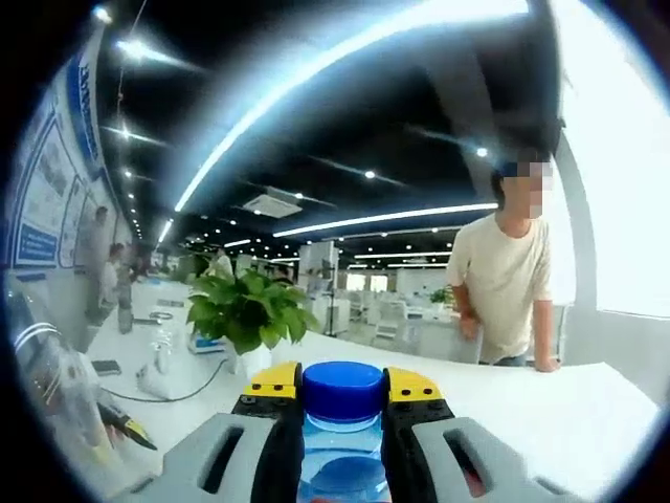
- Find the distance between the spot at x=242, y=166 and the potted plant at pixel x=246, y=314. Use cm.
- Best guess: 335.1 cm.
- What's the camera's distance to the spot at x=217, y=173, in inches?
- The spot at x=217, y=173 sits about 126.1 in away.
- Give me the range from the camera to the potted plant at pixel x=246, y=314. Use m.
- Looks like 0.491 m.
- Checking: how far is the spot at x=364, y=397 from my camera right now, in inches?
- Its depth is about 3.0 in.
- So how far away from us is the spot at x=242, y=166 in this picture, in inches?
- I'd say 121.1 in.
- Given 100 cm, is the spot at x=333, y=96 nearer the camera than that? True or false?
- False
